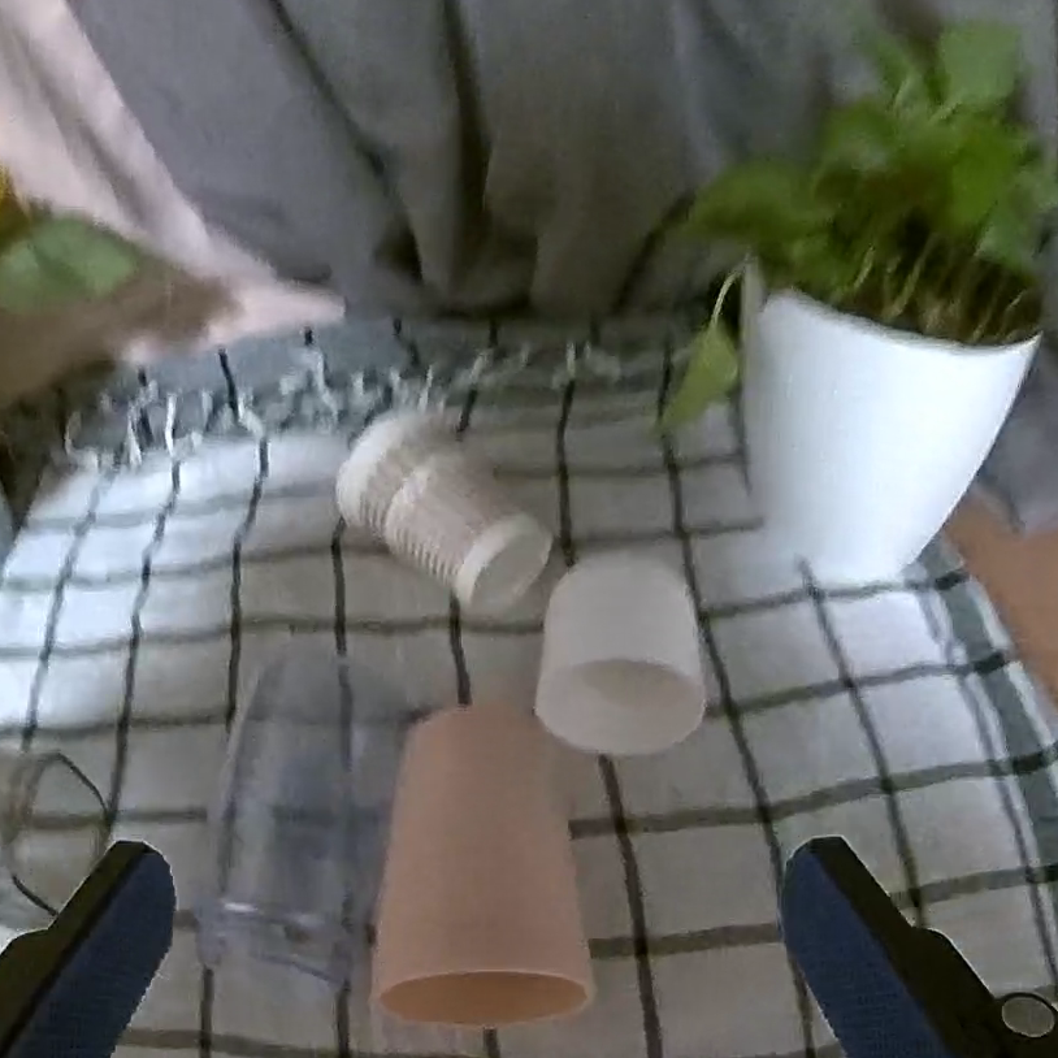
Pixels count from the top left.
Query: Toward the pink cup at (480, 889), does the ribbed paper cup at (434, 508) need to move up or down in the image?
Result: down
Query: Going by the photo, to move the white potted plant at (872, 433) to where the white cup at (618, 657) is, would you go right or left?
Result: left
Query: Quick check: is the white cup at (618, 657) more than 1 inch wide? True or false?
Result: True
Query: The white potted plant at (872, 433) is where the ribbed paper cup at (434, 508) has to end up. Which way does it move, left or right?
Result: right
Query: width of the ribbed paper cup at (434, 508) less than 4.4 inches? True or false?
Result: True
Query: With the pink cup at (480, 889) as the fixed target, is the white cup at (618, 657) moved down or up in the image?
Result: down
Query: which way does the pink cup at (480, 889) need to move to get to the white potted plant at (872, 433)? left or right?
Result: right
